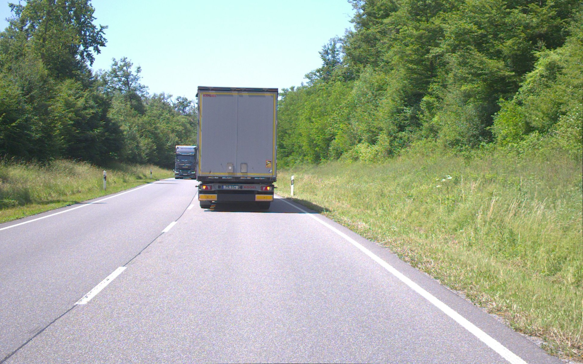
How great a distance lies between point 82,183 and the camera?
5167 centimetres

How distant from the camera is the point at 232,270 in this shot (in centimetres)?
1499

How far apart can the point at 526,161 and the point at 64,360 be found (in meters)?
27.7

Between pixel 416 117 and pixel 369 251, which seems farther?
pixel 416 117

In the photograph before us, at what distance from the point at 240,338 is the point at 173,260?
292 inches

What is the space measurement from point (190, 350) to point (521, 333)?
3.12 metres

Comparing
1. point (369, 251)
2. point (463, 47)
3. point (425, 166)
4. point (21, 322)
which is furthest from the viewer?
point (425, 166)

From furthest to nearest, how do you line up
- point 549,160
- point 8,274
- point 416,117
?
point 416,117
point 549,160
point 8,274

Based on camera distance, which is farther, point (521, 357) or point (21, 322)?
point (21, 322)

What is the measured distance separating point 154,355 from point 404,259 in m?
9.36

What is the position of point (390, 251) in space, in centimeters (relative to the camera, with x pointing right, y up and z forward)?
(181, -131, 1866)

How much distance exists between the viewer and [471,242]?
20.8m

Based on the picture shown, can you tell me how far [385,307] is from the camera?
11154 mm

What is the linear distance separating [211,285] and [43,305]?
254 centimetres

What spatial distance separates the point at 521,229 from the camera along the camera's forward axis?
1871 cm

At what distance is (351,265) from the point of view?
16.1 metres

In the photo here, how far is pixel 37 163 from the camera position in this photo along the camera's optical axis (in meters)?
58.4

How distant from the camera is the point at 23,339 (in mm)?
9030

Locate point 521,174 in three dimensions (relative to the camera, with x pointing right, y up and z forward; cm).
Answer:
(702, 11, 3152)

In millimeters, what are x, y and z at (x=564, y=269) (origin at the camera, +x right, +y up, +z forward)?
(3892, -1287, 14725)

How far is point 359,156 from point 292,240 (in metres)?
58.7

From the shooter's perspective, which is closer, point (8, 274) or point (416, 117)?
point (8, 274)

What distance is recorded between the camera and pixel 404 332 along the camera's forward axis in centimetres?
948
